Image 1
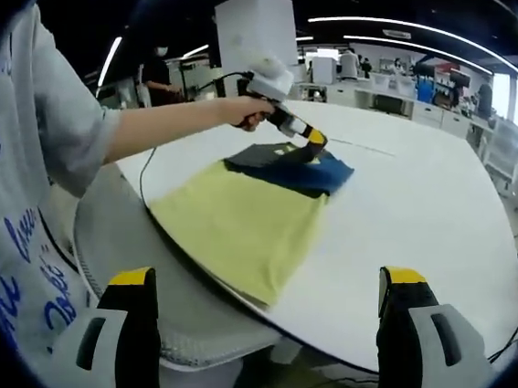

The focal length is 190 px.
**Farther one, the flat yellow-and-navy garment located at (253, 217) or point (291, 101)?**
Point (291, 101)

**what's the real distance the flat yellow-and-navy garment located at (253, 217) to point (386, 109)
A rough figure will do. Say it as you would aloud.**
Three hundred thirty-four centimetres

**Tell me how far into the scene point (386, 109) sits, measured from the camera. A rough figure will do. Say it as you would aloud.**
Two hundred forty-nine centimetres

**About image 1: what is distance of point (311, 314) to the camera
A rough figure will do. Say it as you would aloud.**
Twenty centimetres

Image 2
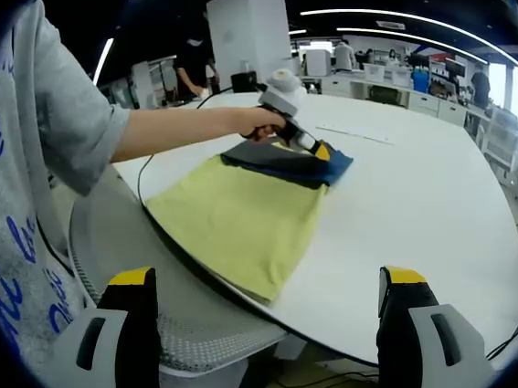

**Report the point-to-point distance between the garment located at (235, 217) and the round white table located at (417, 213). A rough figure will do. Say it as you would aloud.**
Thirty-five centimetres

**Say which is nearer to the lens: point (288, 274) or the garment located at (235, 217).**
Point (288, 274)

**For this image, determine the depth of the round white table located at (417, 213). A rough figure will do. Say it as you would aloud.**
Twenty-seven centimetres

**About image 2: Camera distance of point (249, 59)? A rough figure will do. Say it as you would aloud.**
Two hundred fifty-four centimetres

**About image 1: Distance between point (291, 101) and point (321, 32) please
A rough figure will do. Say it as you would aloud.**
Six hundred fifteen centimetres

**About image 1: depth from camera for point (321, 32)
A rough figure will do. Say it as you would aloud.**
Four hundred fifty-six centimetres

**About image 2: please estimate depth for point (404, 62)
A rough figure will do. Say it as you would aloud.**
Three hundred seventy-six centimetres

